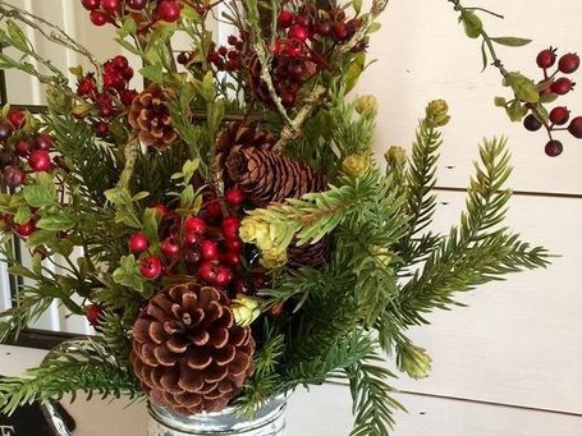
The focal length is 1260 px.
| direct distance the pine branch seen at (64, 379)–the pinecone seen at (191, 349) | 4.6in |
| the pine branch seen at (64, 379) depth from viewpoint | 28.6in |
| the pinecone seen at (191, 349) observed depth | 25.2in |
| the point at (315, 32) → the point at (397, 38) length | 7.5in |
